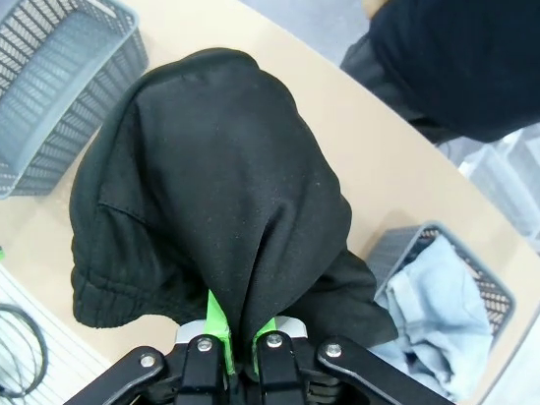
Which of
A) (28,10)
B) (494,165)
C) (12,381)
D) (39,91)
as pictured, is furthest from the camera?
(494,165)

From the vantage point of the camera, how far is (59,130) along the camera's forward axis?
403mm

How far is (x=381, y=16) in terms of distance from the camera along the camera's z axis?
590mm

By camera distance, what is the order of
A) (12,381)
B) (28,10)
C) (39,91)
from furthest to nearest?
(12,381)
(39,91)
(28,10)

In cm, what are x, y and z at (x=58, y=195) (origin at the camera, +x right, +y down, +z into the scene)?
(-33.1, -1.3, 49.5)

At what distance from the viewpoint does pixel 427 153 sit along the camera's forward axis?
555 millimetres

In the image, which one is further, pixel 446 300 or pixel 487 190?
pixel 487 190

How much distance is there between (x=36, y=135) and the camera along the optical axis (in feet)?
1.61

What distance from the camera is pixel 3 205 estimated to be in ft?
1.58

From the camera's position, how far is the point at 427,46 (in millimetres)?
501

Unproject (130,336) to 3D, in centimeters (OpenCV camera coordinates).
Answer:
(-21.4, 20.6, 49.6)

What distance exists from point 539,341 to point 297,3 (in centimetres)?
204.5

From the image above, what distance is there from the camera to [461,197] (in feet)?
1.83

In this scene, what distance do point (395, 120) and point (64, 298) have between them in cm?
60.5

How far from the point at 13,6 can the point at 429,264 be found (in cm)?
69.2

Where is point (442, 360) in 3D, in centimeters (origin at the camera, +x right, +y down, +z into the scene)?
(21.2, 19.1, 37.3)

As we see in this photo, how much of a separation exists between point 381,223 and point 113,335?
0.45 m

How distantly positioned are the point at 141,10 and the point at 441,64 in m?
0.50

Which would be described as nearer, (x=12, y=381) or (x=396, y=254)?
(x=396, y=254)

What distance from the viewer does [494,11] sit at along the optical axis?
348 mm

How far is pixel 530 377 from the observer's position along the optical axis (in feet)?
4.12

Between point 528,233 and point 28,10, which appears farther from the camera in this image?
point 528,233

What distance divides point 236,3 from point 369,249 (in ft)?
1.50
